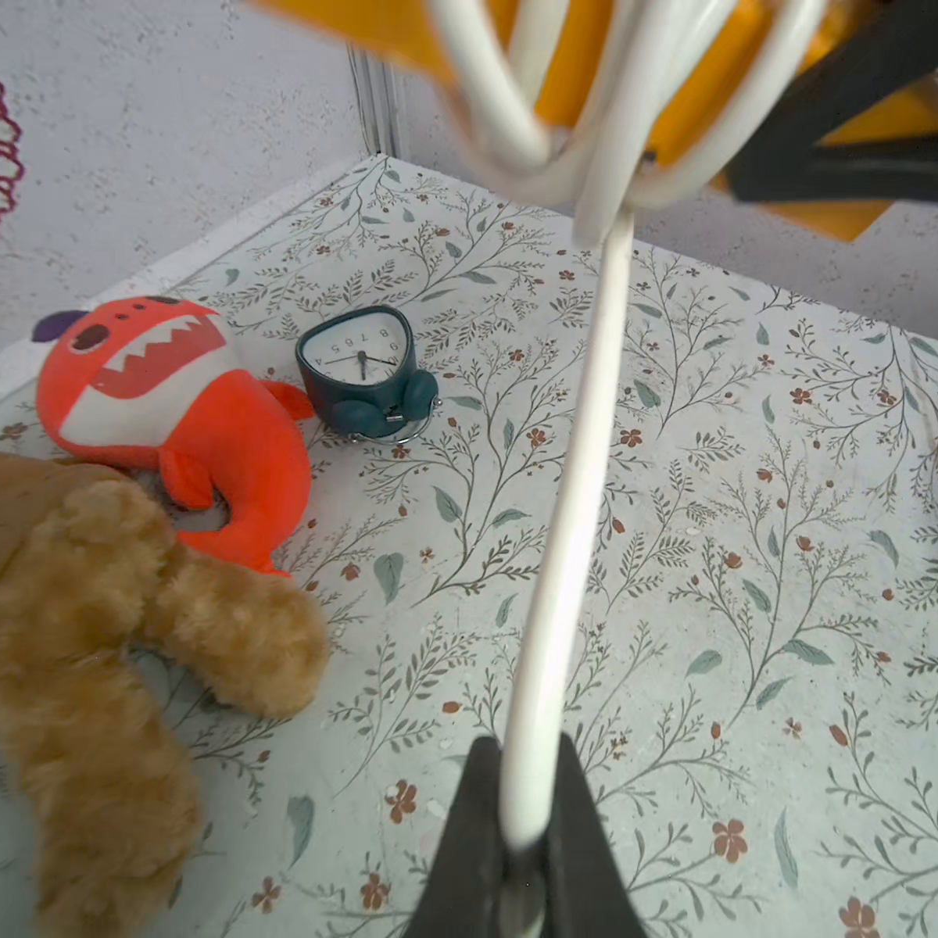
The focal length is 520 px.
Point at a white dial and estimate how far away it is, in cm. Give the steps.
Pixel: (354, 349)
Edge pixels: (314, 368), (405, 336)
Apparent size = sqrt((405 - 314)^2 + (368 - 336)^2) = 96 px
True size ≈ 6.9 cm
Depth = focal length * true size / apparent size = 520 * 6.9 / 96 = 37.4 cm
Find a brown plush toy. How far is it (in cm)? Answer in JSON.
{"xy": [0, 568], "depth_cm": 21.9}
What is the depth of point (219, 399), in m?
0.33
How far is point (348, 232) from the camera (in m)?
0.57
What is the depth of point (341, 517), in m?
0.36
